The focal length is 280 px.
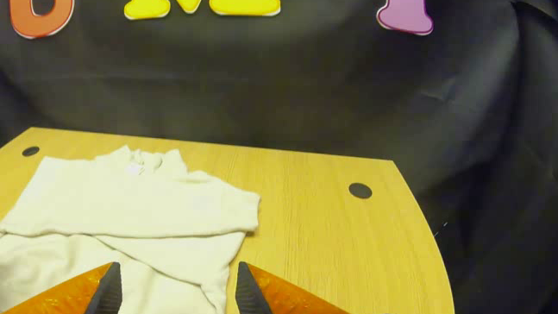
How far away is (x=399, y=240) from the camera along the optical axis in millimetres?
481

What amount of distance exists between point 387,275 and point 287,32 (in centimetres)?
56.6

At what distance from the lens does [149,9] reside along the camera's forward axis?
0.507 m

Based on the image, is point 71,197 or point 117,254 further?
point 71,197

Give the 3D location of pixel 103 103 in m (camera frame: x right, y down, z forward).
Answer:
(-0.468, -0.171, 0.635)

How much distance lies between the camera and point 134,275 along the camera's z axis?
32.0 cm

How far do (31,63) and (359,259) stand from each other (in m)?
1.001

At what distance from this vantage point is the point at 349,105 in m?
0.663

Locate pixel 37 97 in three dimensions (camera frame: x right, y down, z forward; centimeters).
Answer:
(-72.6, -21.9, 59.9)

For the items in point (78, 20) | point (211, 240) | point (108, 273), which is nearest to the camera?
point (108, 273)

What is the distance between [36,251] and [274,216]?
42.0 centimetres

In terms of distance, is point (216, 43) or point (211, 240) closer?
point (211, 240)

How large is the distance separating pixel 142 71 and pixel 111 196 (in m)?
0.362

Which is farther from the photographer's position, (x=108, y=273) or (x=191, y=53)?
(x=191, y=53)

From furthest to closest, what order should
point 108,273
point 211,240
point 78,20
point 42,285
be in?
point 78,20 > point 211,240 > point 42,285 > point 108,273

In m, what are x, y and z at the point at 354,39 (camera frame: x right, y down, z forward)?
(0.195, -0.292, 0.572)

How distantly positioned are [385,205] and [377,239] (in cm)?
11.5

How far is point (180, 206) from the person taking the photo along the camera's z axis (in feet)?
1.561

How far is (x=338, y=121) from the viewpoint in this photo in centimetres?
68.6

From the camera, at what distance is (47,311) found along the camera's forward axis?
64mm

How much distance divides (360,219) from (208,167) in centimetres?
35.4

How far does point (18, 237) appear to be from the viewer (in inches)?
11.75

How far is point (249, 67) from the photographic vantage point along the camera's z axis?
23.80 inches
